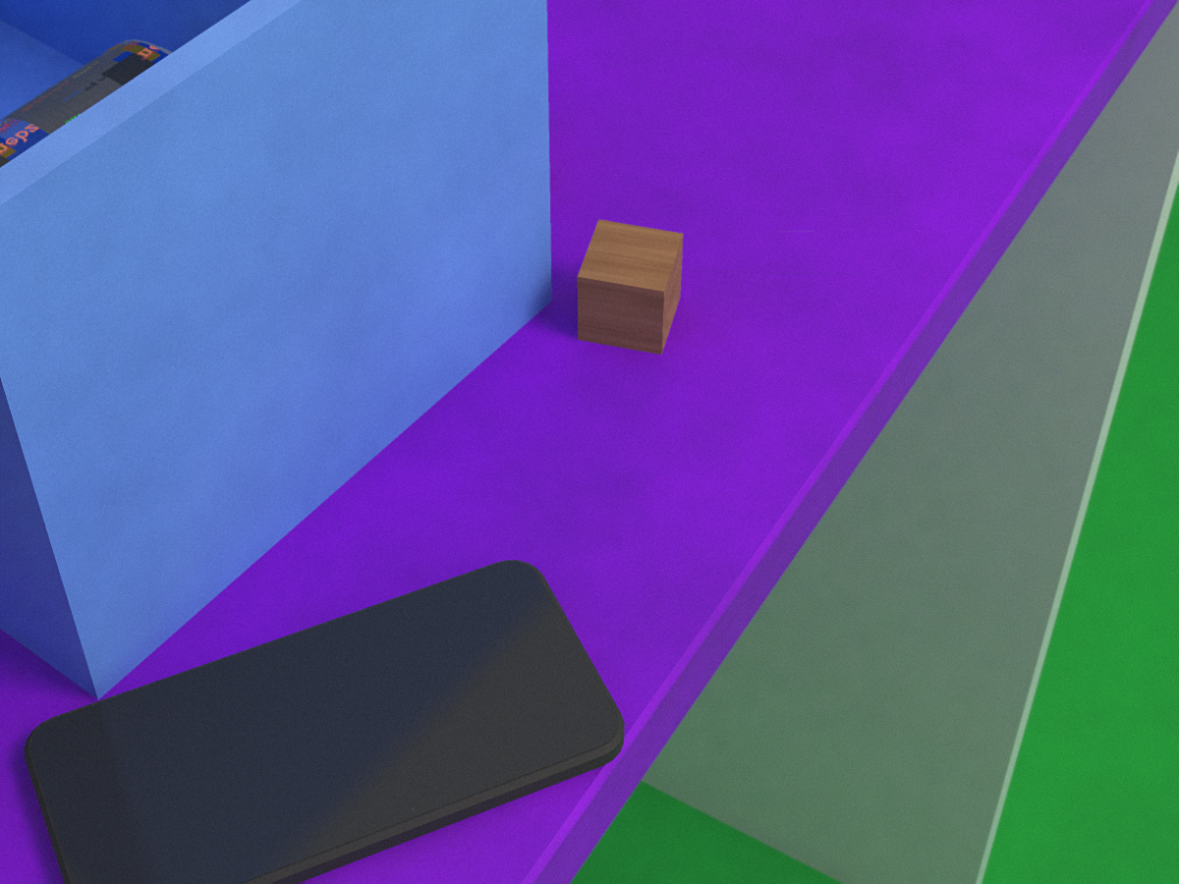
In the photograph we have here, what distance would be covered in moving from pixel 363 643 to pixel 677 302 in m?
0.17

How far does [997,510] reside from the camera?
3.699 feet

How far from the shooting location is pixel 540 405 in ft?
2.08

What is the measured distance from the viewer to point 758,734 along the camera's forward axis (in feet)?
4.61

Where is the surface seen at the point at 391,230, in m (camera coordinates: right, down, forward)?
(-0.055, -0.059, 0.567)

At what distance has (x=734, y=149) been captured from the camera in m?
0.72

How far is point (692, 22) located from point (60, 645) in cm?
35.4

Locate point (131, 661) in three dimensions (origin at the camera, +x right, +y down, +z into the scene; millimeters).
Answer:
(-127, 61, 562)

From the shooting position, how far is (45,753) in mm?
536

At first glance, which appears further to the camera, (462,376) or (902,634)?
(902,634)

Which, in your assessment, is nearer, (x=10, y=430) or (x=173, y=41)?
(x=10, y=430)

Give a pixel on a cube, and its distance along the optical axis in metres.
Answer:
(629, 286), 0.629 metres

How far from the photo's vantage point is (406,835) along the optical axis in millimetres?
524

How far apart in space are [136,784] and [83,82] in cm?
22.9

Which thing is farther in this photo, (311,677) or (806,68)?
(806,68)

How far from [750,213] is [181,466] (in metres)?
0.24

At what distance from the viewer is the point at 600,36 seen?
76.1 cm

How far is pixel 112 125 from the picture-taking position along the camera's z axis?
1.498 ft
